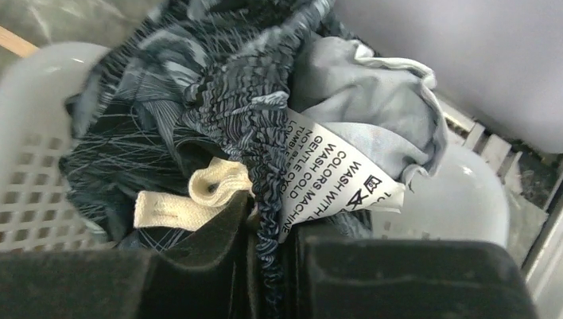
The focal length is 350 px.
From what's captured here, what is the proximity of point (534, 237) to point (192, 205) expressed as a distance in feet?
1.020

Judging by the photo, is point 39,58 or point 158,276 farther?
point 39,58

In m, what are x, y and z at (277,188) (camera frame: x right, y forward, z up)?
(-0.001, 0.088, -0.007)

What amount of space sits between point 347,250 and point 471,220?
0.179 m

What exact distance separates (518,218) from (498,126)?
0.087m

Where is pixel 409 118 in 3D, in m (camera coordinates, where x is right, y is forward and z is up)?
(0.040, 0.105, 0.013)

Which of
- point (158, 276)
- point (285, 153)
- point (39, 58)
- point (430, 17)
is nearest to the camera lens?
point (158, 276)

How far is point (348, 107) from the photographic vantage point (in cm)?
10.4

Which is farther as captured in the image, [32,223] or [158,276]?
[32,223]

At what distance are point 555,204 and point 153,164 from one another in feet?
1.116

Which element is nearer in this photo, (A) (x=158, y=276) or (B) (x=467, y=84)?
(A) (x=158, y=276)

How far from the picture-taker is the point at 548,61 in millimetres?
220

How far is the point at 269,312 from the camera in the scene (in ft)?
0.275

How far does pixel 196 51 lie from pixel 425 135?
8.7 centimetres

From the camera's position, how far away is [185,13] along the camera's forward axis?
0.444ft

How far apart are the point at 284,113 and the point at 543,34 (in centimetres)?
20.5

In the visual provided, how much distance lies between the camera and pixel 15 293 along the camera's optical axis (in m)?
0.032

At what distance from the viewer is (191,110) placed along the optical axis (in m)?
0.121

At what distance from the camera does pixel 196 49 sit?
0.426ft

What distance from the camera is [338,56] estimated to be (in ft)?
0.363

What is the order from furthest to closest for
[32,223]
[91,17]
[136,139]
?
[91,17], [32,223], [136,139]

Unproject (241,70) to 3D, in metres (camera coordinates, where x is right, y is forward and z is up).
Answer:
(-0.012, 0.103, 0.027)

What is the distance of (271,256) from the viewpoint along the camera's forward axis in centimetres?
8.3
